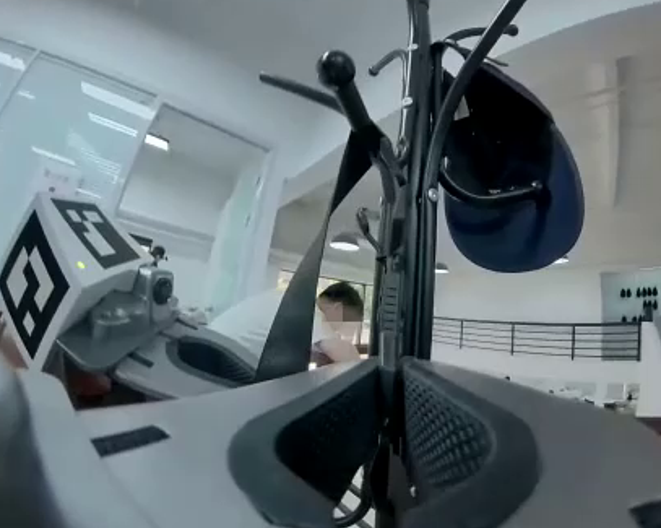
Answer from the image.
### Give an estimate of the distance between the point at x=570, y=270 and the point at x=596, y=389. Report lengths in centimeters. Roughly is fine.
Around 271 centimeters.

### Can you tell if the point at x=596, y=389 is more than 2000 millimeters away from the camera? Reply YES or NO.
YES.

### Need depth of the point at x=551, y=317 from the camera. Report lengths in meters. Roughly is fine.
Around 3.94 meters.

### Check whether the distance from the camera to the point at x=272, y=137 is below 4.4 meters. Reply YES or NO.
YES.

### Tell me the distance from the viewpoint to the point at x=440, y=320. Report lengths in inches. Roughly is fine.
Around 235 inches.

